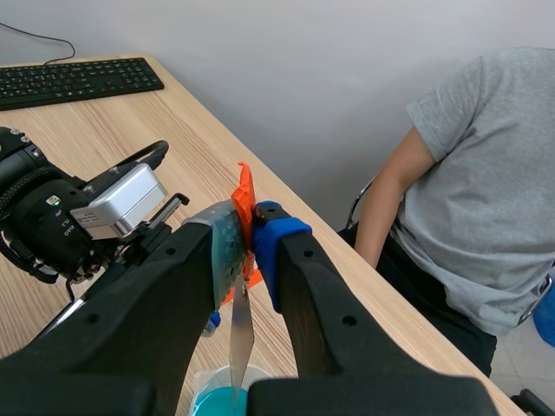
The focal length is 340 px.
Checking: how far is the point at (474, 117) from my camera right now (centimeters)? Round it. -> 68
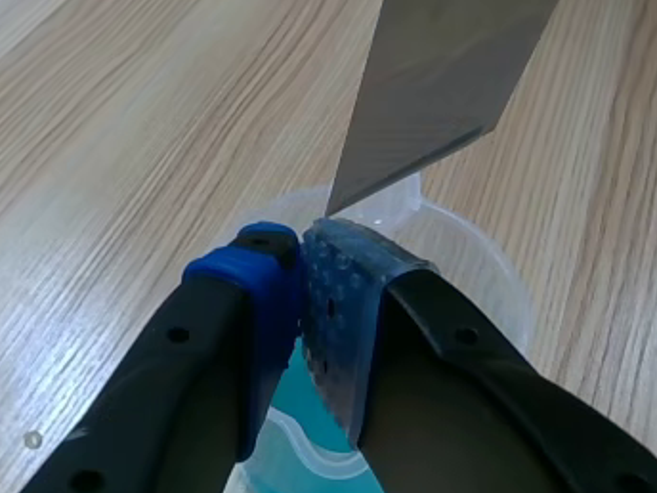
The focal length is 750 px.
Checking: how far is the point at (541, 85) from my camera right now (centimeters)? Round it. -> 43
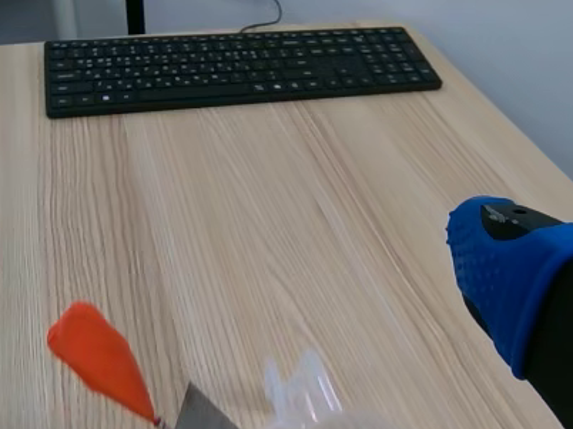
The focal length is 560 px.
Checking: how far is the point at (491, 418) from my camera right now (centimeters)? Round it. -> 35
